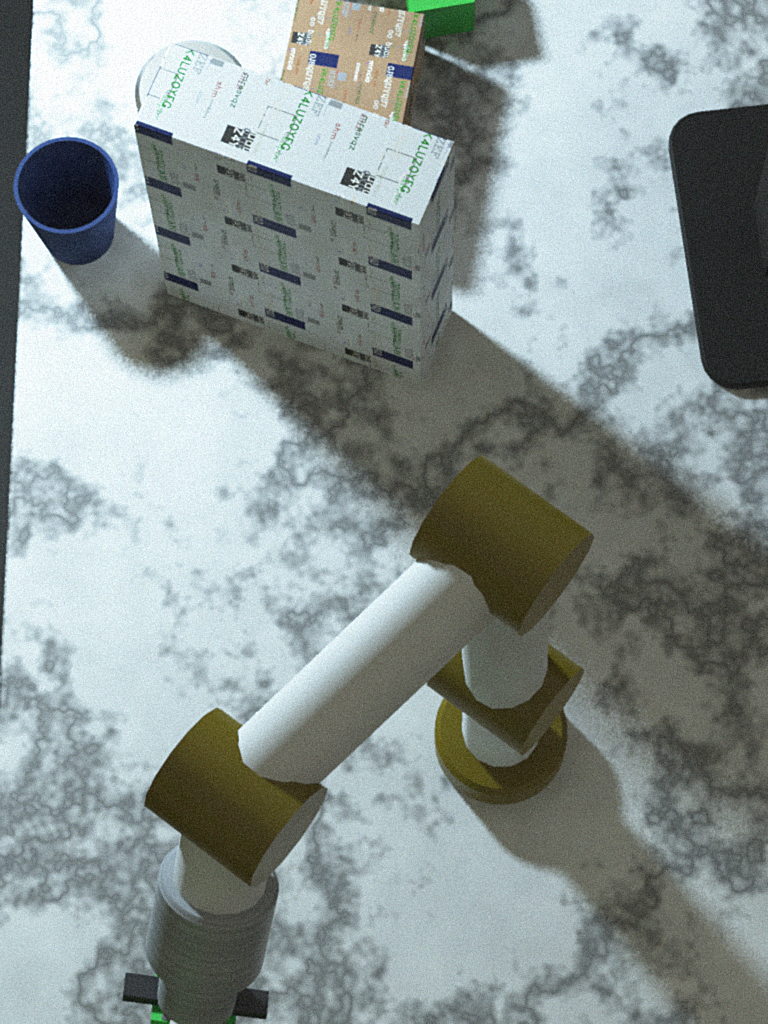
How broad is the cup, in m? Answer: 0.07 m
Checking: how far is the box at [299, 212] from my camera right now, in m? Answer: 2.12 m
